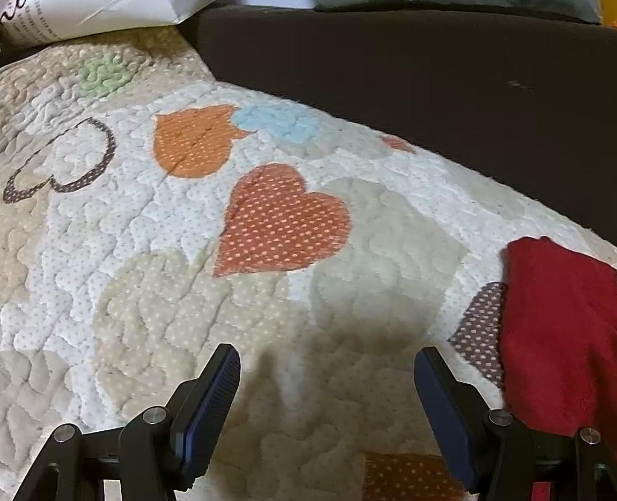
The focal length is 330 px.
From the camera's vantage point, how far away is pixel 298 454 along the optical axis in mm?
131

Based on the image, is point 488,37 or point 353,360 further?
point 488,37

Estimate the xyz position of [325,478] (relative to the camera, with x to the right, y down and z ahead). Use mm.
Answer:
(6, 104, 125)

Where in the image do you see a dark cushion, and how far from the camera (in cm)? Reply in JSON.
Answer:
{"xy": [426, 99], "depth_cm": 31.7}

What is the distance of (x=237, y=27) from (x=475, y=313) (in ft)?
1.327

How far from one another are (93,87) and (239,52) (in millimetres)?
186

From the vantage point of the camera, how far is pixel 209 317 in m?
0.166

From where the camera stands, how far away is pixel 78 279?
0.527 ft

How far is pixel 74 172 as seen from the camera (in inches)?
8.21

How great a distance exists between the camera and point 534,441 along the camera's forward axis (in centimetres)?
5.6

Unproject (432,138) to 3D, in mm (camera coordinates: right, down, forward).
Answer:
(136, -128, 338)

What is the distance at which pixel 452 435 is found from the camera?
7.1 cm

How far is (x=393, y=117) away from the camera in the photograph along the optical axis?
341 mm

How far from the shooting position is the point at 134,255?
0.589ft

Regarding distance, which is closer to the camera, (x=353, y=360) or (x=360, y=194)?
(x=353, y=360)

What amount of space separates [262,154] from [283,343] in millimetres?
152

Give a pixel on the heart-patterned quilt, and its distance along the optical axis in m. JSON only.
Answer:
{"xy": [200, 264], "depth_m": 0.184}

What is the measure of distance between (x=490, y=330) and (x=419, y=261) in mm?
66

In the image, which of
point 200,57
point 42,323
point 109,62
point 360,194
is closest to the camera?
point 42,323
